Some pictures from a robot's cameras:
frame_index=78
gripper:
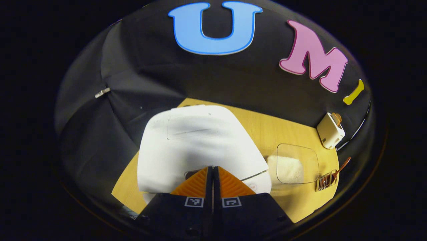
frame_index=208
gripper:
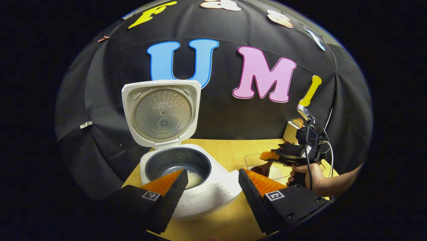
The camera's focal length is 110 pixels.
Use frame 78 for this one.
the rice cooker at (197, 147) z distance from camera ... 200 millimeters.
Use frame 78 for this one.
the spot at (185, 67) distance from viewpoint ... 393 millimeters.
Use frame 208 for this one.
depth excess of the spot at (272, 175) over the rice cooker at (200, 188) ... 203 millimeters.
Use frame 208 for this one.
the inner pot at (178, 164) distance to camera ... 391 millimeters.
